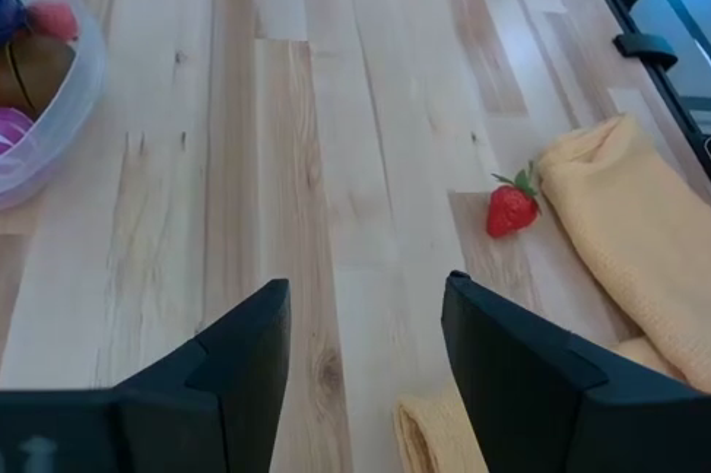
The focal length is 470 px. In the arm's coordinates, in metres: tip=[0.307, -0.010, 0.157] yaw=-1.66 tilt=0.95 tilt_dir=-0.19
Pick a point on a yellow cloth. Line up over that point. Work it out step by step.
Yellow cloth: pixel (673, 263)
Going straight down, the gripper lands at: (294, 427)
Offset right in the picture ≈ 0.245 m
Offset up in the picture ≈ 0.102 m
Picture right, in the arm's axes = (cos(yaw), sin(yaw)) = (cos(-1.66), sin(-1.66)) = (-0.089, -0.996)
Picture up, in the arm's axes = (-sin(yaw), cos(yaw)) = (0.996, -0.089)
Move = offset right · picture right + offset up · picture up = 0.245 · (-0.089, -0.996) + 0.102 · (0.996, -0.089) = (0.080, -0.253) m
Goal = tip + move = (0.307, -0.010) + (0.080, -0.253) = (0.387, -0.263) m
Distance to move = √(0.080² + (-0.253)²) = 0.265 m
Already lined up (within 0.02 m)? 0.265 ≥ 0.02, so no
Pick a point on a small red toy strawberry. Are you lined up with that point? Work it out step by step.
Small red toy strawberry: pixel (514, 208)
Going straight down, the gripper lands at: (294, 427)
Offset right in the picture ≈ 0.135 m
Offset up in the picture ≈ 0.130 m
Picture right, in the arm's axes = (cos(yaw), sin(yaw)) = (cos(-1.66), sin(-1.66)) = (-0.089, -0.996)
Picture up, in the arm's axes = (-sin(yaw), cos(yaw)) = (0.996, -0.089)
Move = offset right · picture right + offset up · picture up = 0.135 · (-0.089, -0.996) + 0.130 · (0.996, -0.089) = (0.117, -0.146) m
Goal = tip + move = (0.307, -0.010) + (0.117, -0.146) = (0.424, -0.156) m
Distance to move = √(0.117² + (-0.146)²) = 0.187 m
Lined up (within 0.02 m)? 0.187 ≥ 0.02, so no
